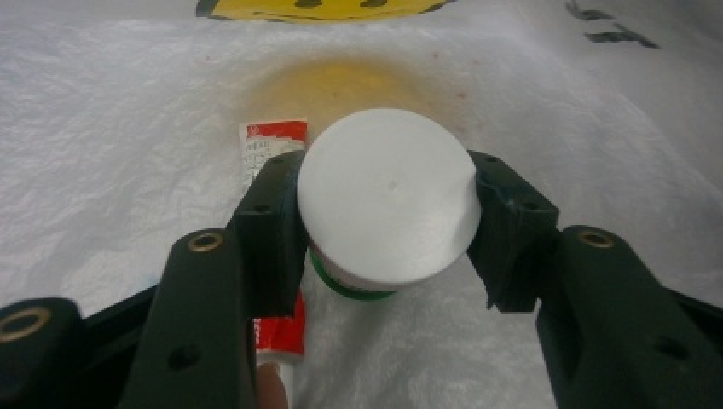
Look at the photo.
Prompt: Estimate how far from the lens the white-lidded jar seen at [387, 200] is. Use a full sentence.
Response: In camera coordinates, the white-lidded jar seen at [387, 200] has a depth of 0.074 m.

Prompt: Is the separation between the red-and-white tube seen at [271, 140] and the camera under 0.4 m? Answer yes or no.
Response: Yes.

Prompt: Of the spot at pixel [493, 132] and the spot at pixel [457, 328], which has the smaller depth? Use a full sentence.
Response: Of the spot at pixel [493, 132] and the spot at pixel [457, 328], the camera is closer to the spot at pixel [457, 328].

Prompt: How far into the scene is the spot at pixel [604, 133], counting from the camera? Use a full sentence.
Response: In this image, the depth of the spot at pixel [604, 133] is roughly 0.208 m.

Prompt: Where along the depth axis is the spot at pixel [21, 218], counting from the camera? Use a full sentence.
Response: The distance between the lens and the spot at pixel [21, 218] is 0.146 m.

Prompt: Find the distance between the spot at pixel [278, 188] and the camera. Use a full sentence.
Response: The spot at pixel [278, 188] appears at a camera distance of 0.072 m.

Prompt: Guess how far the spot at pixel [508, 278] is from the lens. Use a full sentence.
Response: Relative to the camera, the spot at pixel [508, 278] sits at a depth of 0.065 m.

